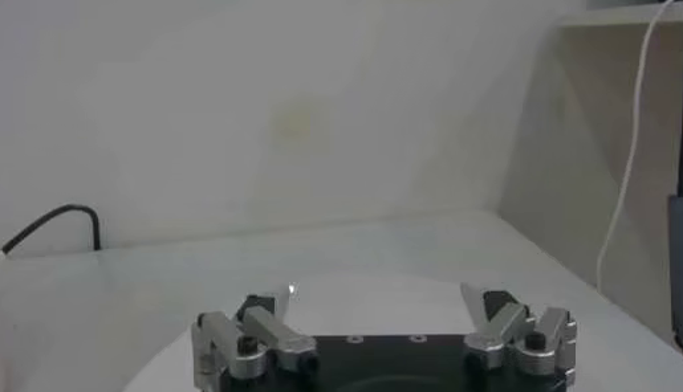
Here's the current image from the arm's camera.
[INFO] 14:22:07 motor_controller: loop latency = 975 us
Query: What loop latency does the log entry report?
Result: 975 us
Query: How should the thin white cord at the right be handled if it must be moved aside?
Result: It should be moved gently, without pulling it taut or bending it sharply.
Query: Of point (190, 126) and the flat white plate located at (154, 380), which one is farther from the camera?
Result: Point (190, 126)
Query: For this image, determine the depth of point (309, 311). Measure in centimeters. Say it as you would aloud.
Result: Thirty-nine centimetres
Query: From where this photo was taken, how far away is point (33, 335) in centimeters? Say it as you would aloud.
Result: Forty centimetres
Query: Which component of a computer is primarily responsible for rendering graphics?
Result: The graphics processing unit (GPU).
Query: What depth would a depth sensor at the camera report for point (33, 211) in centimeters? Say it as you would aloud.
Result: Fifty-four centimetres
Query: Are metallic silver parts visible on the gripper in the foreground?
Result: Yes, they are visible.
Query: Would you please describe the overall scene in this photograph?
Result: The photograph shows a mostly bare white surface set against a pale wall, with a black cable at the left and a thin white cord hanging at the right. A round, flat white object lies on the surface, partly hidden behind a black and silver gripper in the foreground.
